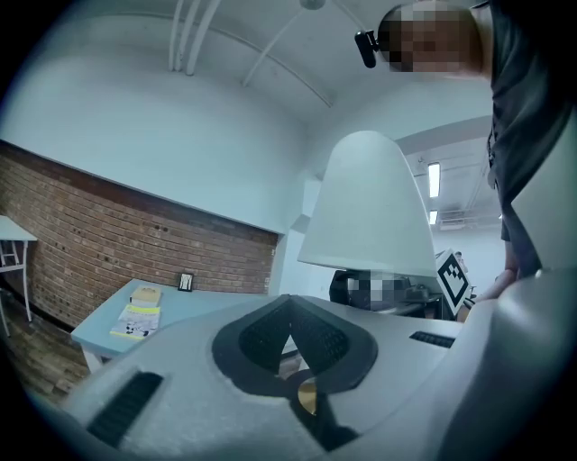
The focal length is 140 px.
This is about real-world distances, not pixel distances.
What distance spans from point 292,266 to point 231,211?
0.811 metres

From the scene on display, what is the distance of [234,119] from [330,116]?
48.79 inches

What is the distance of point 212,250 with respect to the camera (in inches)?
43.60

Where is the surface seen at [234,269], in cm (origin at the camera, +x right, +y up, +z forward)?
(-50.4, -39.7, 121.4)

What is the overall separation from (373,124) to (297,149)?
0.978 meters

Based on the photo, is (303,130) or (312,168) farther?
(303,130)

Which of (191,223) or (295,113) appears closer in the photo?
(191,223)

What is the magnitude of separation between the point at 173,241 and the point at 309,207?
4.224 feet

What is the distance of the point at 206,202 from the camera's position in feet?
3.236

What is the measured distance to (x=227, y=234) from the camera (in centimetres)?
120.7

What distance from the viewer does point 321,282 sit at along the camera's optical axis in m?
1.789

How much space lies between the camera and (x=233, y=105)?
1155mm

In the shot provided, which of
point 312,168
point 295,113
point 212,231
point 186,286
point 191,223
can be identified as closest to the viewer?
point 186,286

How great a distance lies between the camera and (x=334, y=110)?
1.453 m

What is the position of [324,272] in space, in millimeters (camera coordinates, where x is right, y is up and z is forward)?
(518, -637, 1863)

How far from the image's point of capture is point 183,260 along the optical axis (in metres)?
0.951

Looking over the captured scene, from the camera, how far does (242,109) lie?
1212mm

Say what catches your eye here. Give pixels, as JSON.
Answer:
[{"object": "shade", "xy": [368, 208]}]
